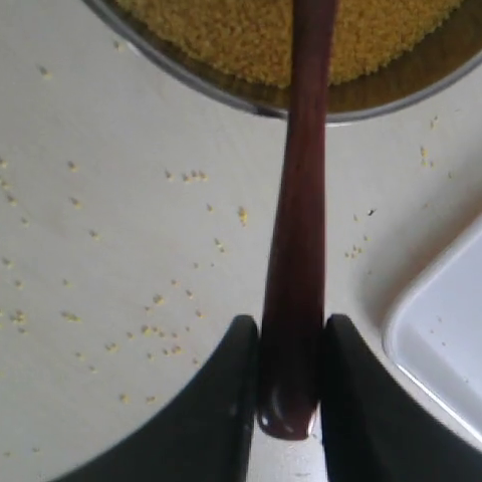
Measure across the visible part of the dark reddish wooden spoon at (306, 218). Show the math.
Actual size ≈ 1.1 cm
Endpoints: (276, 217), (324, 220)
Size in the image = √((324 - 276)² + (220 - 217)²) = 48 px
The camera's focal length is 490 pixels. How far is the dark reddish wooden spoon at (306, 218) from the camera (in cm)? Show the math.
Distance from the camera = focal length × actual size / size in the image = 490 × 1.1 / 48 = 11.2 cm
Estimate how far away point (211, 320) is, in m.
0.212
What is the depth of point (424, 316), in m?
0.261
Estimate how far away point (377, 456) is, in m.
0.065
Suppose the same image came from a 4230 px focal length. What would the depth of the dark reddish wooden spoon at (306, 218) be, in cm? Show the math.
Distance from the camera = focal length × actual size / size in the image = 4230 × 1.1 / 48 = 96.9 cm
